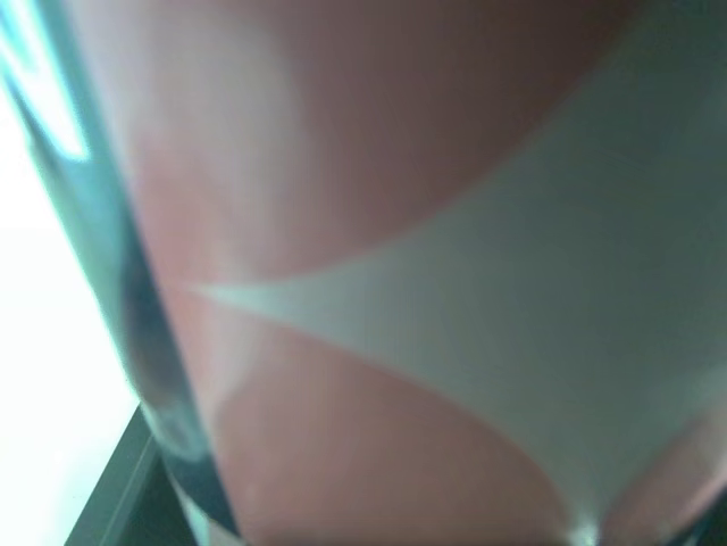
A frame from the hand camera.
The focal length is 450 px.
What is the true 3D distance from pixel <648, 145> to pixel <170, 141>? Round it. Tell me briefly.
roughly 3 in
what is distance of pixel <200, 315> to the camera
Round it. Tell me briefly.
3 in or so.
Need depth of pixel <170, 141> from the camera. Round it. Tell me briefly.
3 in, roughly.
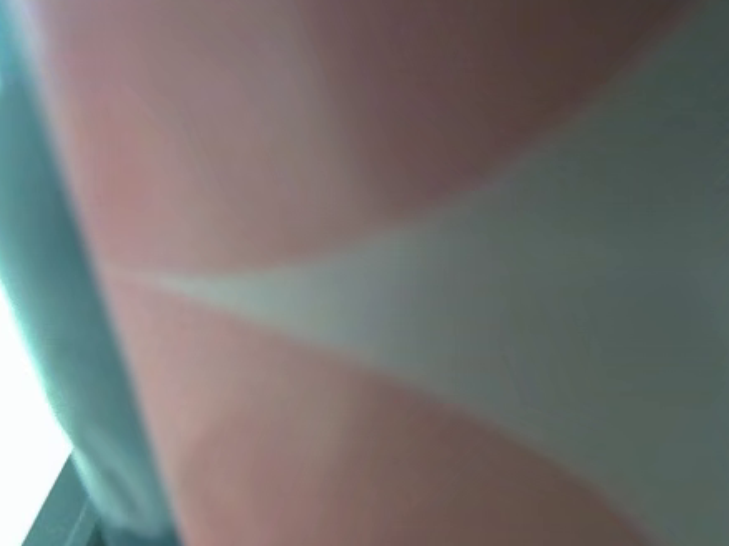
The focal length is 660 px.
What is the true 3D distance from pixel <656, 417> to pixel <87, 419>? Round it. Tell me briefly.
roughly 2 in
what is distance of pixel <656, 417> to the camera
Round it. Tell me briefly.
2 in or so.
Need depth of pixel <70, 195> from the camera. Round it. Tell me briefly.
2 in, roughly.
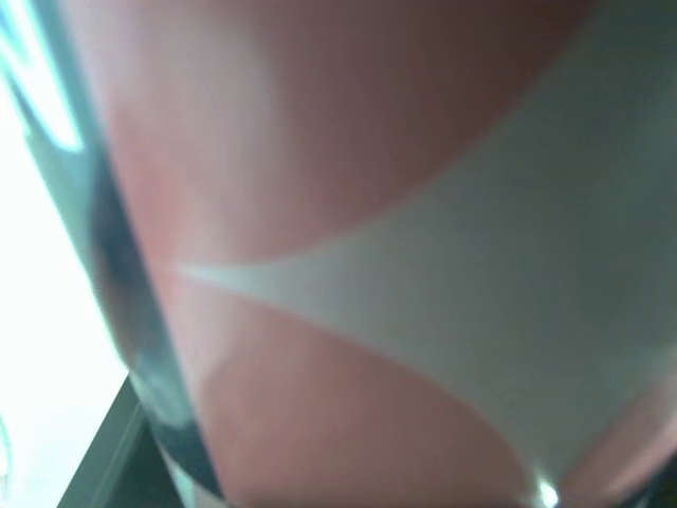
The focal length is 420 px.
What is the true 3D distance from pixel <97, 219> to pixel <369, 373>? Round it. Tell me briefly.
roughly 2 in
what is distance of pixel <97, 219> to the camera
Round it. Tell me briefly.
3 in or so.
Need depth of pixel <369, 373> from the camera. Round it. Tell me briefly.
3 in, roughly.
